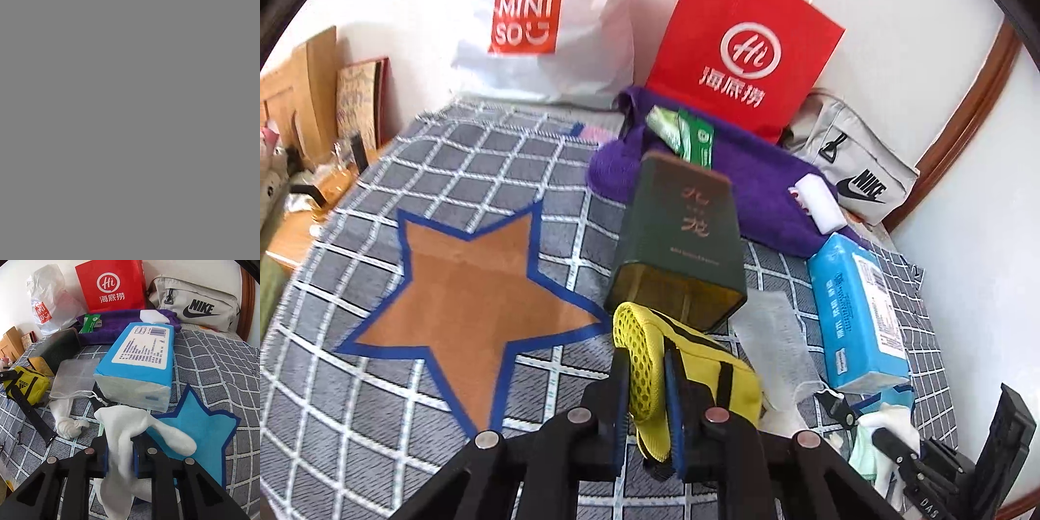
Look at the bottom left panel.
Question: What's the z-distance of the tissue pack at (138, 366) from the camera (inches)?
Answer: around 5.3 inches

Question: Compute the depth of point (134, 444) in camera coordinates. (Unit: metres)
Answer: around 0.084 metres

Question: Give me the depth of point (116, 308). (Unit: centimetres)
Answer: around 39.0 centimetres

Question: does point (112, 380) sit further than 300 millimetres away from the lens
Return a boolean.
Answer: false

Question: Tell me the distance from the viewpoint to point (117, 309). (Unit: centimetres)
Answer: around 39.0 centimetres

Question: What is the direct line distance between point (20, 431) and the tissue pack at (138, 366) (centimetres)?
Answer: around 23.3 centimetres

